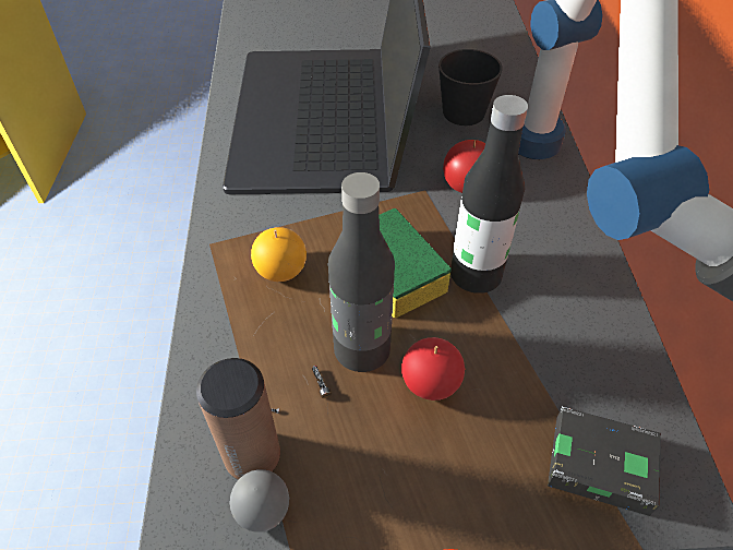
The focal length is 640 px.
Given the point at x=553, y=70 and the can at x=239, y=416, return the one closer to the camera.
the can at x=239, y=416
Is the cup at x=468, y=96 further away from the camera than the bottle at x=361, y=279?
yes
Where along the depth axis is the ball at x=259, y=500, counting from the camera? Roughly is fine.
525 mm
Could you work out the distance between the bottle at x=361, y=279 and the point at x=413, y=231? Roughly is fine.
198 mm
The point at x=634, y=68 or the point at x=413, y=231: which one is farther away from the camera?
the point at x=413, y=231
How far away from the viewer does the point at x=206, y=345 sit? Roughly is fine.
681 mm
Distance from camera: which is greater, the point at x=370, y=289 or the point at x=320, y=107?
the point at x=320, y=107
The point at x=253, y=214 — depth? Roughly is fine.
808 mm
